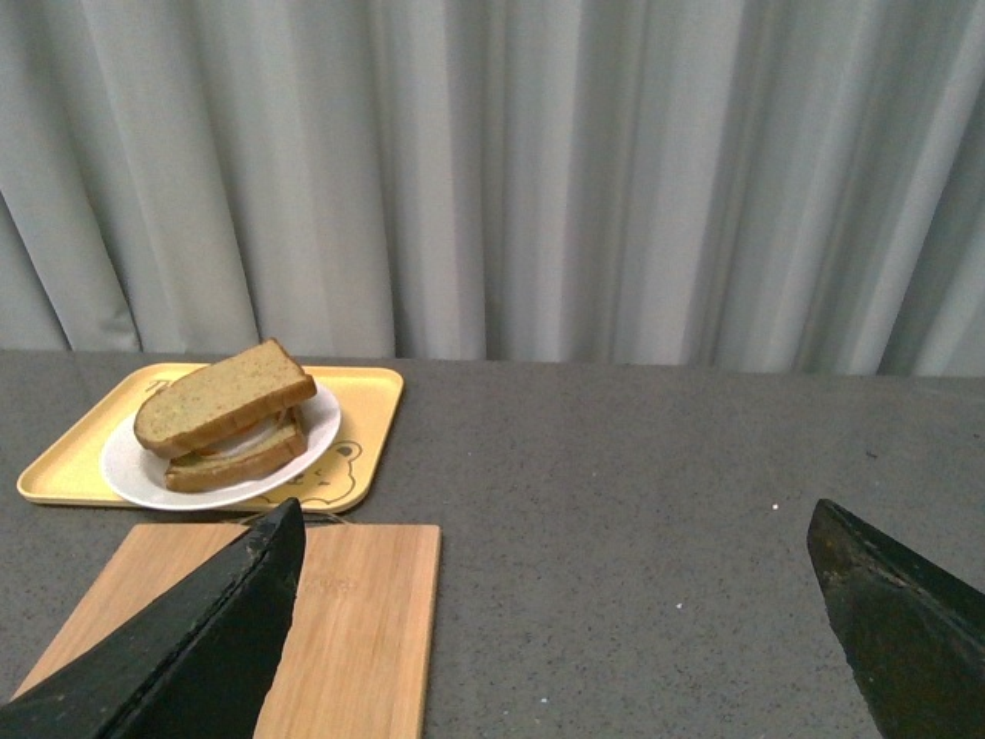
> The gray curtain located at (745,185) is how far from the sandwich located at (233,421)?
Close to 56.8 cm.
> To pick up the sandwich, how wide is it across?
About 13.2 cm across.
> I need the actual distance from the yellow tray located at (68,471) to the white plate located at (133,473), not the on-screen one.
Roughly 9.0 cm.
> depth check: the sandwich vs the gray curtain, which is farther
The farther one is the gray curtain.
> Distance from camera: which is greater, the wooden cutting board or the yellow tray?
The yellow tray is further.
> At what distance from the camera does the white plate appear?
About 51.4 cm from the camera.
